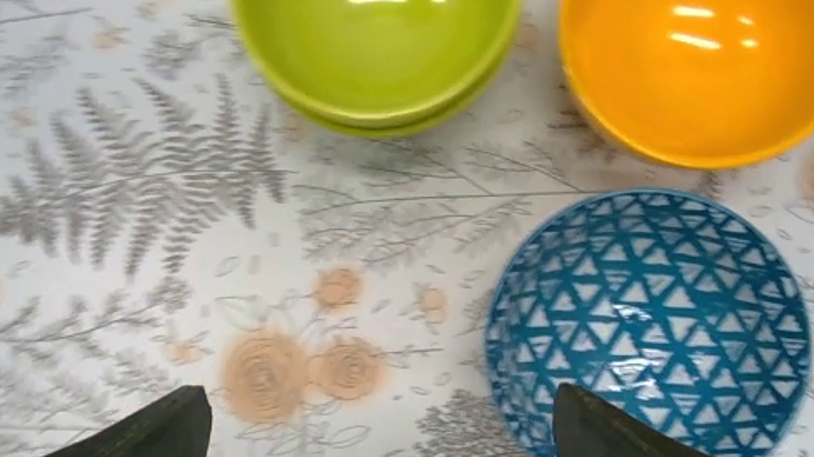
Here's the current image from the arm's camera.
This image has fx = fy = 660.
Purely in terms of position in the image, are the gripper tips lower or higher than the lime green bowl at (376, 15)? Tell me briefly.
The gripper tips are lower in the image.
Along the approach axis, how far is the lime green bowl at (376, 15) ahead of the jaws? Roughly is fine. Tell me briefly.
Close to 20 centimetres.
